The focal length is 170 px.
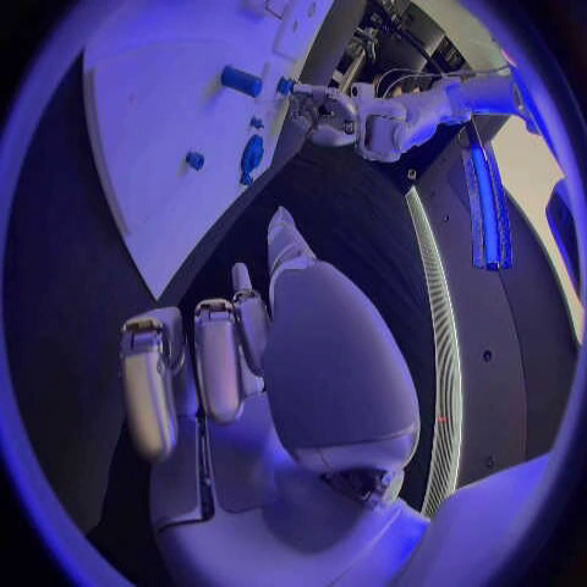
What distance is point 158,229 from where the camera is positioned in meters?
0.14

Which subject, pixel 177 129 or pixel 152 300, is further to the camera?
pixel 152 300

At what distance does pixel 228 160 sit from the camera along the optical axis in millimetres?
208

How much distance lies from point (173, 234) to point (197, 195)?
0.05m

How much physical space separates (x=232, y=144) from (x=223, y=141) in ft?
0.11

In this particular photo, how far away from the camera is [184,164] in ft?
0.41

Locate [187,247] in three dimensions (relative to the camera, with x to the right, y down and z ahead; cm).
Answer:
(-16.0, -5.7, 22.7)

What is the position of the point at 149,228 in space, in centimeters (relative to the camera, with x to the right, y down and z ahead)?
(-13.8, -5.1, 12.4)

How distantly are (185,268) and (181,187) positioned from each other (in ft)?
0.49

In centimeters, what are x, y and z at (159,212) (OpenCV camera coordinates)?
(-13.0, -6.5, 12.8)

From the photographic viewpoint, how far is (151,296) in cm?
18.2

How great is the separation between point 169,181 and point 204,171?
0.201 feet

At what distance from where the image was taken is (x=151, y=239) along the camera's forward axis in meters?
0.13

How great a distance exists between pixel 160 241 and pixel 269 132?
29.1 cm

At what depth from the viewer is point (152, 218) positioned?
0.397ft

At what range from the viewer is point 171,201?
0.14m

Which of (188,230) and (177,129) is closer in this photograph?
(177,129)

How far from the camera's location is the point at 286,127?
38.2 cm

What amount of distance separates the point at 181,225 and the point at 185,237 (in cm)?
2.7

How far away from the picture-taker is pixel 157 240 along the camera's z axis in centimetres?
14.5
